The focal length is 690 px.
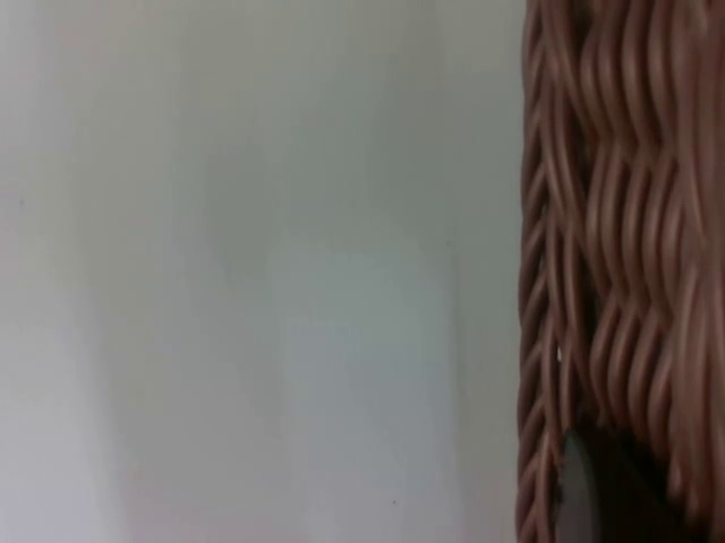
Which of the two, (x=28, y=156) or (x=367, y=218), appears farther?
(x=367, y=218)

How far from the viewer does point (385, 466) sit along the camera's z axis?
22.9 cm

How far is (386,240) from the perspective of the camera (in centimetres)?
21.2

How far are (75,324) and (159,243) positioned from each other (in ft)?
0.098

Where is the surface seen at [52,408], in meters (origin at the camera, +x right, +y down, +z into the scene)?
(-0.083, 0.033, 0.186)

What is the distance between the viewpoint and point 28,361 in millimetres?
181

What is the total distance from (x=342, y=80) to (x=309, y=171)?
0.027 m

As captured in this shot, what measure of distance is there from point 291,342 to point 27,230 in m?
0.077

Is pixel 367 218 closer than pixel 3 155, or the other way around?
pixel 3 155

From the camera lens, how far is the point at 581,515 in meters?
0.107

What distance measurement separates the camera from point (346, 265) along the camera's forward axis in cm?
20.9

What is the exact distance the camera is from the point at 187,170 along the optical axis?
0.611ft

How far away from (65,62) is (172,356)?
0.080 metres

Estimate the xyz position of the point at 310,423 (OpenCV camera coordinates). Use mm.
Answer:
(-17, 43, 215)

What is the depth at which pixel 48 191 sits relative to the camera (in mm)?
174

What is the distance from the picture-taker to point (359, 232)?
0.209 m
